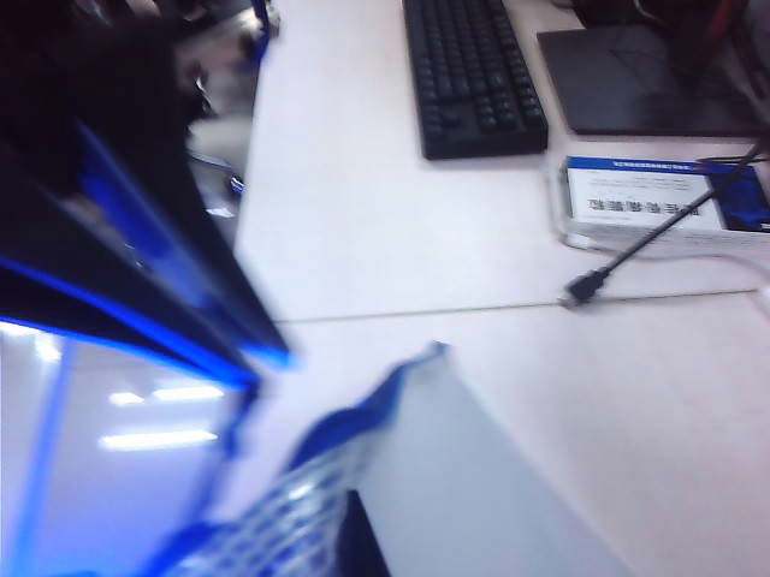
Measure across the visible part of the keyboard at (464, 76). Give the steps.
Actual span ~ 13.3 cm
Opposite edges: (414, 83), (528, 68)
Apparent span = sqrt((528 - 414)**2 + (83 - 68)**2) = 115 px
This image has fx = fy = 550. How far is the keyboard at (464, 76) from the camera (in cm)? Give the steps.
Distance from the camera = focal length * actual span / apparent span = 550 * 13.3 / 115 = 63.6 cm
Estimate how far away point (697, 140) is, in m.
0.61
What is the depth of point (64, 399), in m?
0.44
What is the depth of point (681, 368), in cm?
43.9
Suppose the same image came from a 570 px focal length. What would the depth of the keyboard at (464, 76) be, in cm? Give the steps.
Distance from the camera = focal length * actual span / apparent span = 570 * 13.3 / 115 = 65.9 cm
